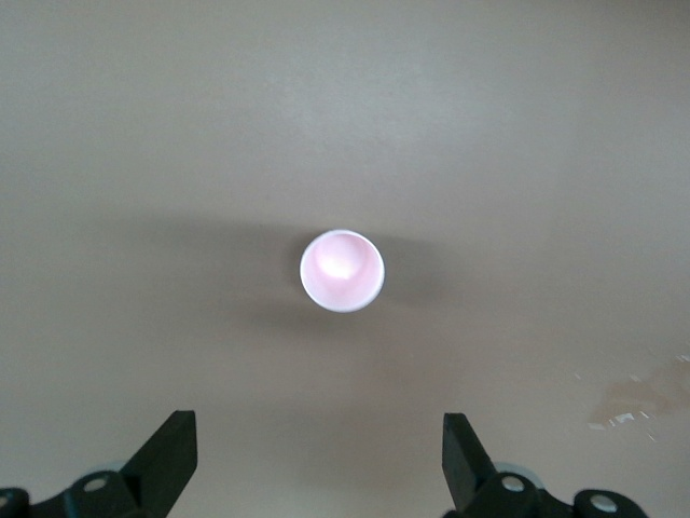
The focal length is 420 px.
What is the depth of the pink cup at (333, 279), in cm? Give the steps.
Real span ≈ 8.1 cm
Opposite edges: (313, 300), (370, 243)
Span in pixels = sqrt((370 - 313)^2 + (300 - 243)^2) = 81 px
Distance from the camera = focal length * real span / span in pixels = 420 * 8.1 / 81 = 42.0 cm
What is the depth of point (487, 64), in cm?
42.8
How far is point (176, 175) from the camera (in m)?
0.440
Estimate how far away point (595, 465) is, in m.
0.545
